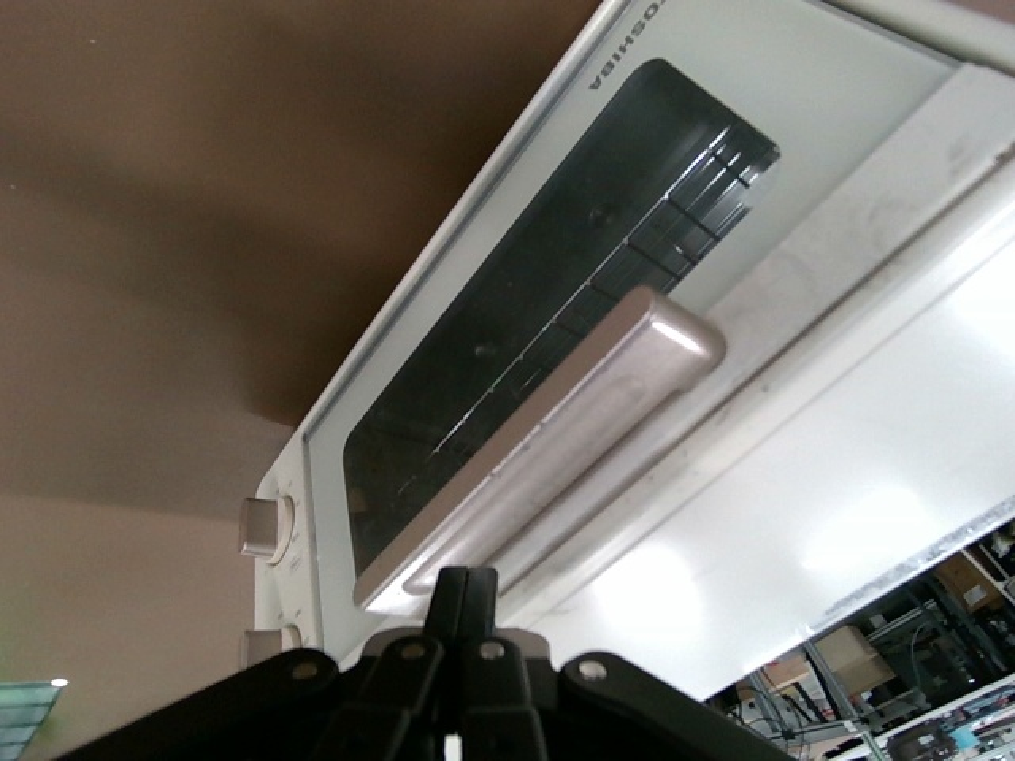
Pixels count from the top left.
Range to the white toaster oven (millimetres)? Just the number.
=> 147
